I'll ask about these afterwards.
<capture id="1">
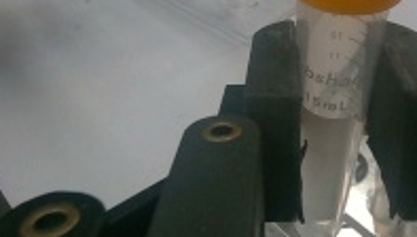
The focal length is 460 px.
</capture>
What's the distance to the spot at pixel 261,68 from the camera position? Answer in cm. 8.5 centimetres
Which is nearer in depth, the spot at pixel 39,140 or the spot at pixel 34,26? The spot at pixel 39,140
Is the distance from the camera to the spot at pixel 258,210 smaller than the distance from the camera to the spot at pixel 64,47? Yep
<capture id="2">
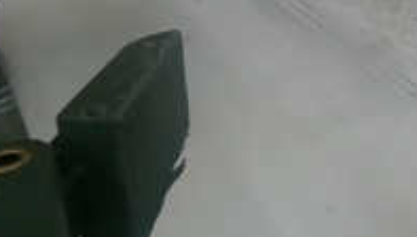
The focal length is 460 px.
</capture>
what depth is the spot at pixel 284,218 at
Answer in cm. 21.7 centimetres
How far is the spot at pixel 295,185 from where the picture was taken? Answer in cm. 22.5 centimetres
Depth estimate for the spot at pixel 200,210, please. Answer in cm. 22.9 centimetres
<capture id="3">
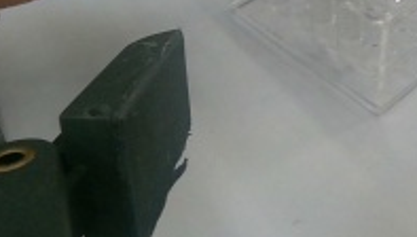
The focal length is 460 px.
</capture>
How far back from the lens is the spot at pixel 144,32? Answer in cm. 36.2 centimetres
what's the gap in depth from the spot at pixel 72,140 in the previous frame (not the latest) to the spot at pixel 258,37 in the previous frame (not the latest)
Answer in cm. 21.7 centimetres
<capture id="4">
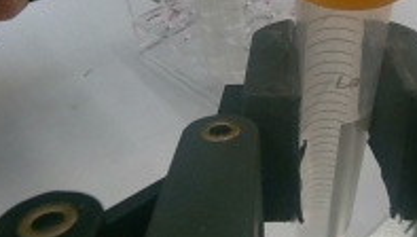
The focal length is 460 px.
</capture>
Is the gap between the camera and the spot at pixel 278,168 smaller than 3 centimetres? Nope
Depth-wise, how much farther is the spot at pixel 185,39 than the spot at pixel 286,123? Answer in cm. 28.0 centimetres
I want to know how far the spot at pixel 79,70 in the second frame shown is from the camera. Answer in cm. 30.5 centimetres
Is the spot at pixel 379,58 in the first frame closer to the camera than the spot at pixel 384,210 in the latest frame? Yep
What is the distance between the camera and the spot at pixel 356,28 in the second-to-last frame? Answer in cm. 25.3 centimetres
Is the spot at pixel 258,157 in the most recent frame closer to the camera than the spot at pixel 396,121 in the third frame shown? Yep
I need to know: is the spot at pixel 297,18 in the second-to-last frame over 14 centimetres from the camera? Yep
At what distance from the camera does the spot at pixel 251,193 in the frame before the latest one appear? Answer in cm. 25.3 centimetres
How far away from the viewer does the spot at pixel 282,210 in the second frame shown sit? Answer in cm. 21.9 centimetres
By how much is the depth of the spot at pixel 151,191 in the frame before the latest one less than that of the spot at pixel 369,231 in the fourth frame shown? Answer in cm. 16.9 centimetres
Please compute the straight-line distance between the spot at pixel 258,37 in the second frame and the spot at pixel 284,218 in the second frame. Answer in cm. 12.5 centimetres
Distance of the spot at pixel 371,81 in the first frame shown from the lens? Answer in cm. 8.9 centimetres
